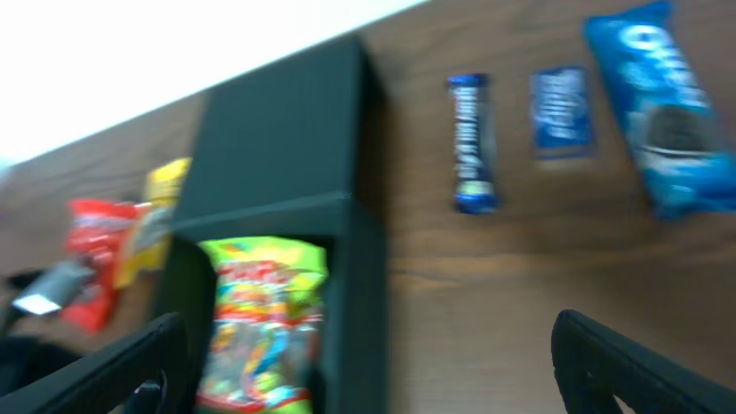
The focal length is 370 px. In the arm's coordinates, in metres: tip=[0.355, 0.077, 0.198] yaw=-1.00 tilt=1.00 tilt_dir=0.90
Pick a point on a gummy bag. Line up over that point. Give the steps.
Gummy bag: at (271, 269)
Spot straight below the gripper: (497, 381)
Offset right in the image ≈ -0.181 m
Offset up in the image ≈ 0.095 m
Image right, in the arm's axes = (cos(yaw), sin(yaw)) = (cos(-1.00), sin(-1.00)) = (0.540, -0.841)
Image up, in the arm's axes = (-sin(yaw), cos(yaw)) = (0.841, 0.540)
Move = offset right · image right + offset up · image up = -0.181 · (0.540, -0.841) + 0.095 · (0.841, 0.540) = (-0.018, 0.204) m
New position = tip + move = (0.355, 0.077) + (-0.018, 0.204) = (0.337, 0.281) m
Distance to move = √((-0.018)² + 0.204²) = 0.205 m
Lined up already (within 0.02 m)? 0.205 ≥ 0.02, so no
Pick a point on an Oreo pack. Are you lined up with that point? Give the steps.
Oreo pack: at (665, 115)
Spot straight below the gripper: (497, 381)
Offset right in the image ≈ 0.138 m
Offset up in the image ≈ 0.156 m
Image right, in the arm's axes = (cos(yaw), sin(yaw)) = (cos(-1.00), sin(-1.00)) = (0.540, -0.841)
Image up, in the arm's axes = (-sin(yaw), cos(yaw)) = (0.841, 0.540)
Move = offset right · image right + offset up · image up = 0.138 · (0.540, -0.841) + 0.156 · (0.841, 0.540) = (0.206, -0.032) m
New position = tip + move = (0.355, 0.077) + (0.206, -0.032) = (0.561, 0.045) m
Distance to move = √(0.206² + (-0.032)²) = 0.208 m
Lined up (within 0.02 m)? 0.208 ≥ 0.02, so no
